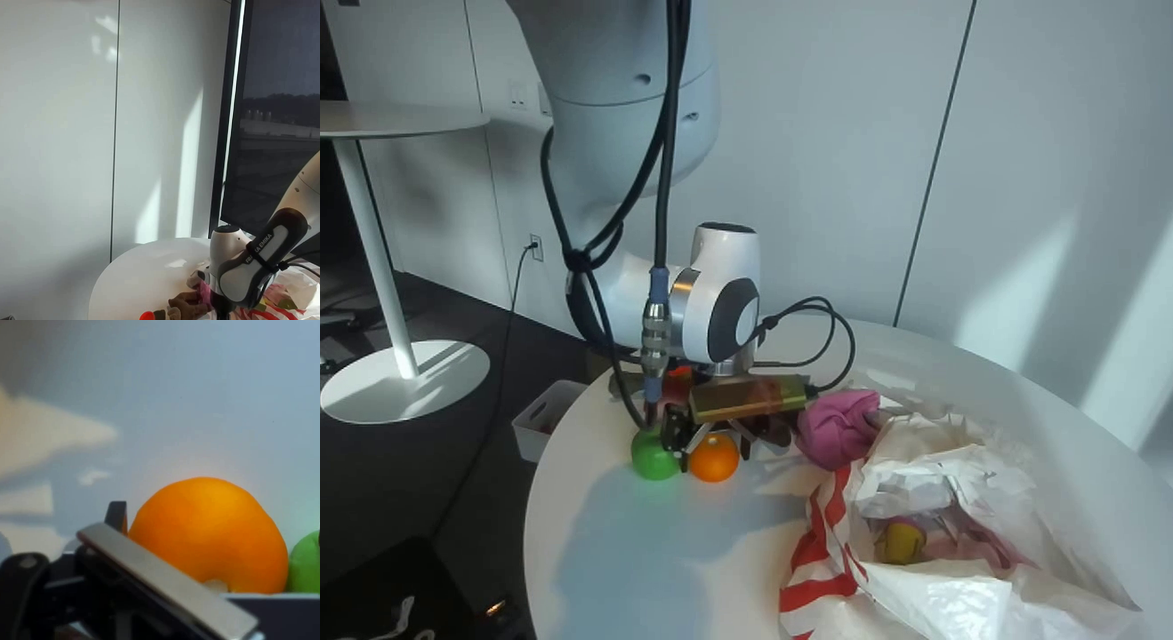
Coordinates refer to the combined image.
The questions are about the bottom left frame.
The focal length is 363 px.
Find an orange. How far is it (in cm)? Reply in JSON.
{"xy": [209, 530], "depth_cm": 16.7}
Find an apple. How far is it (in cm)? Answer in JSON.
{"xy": [313, 568], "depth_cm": 17.3}
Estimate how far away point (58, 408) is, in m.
0.188
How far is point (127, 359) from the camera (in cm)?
18.2
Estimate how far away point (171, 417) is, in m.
0.190
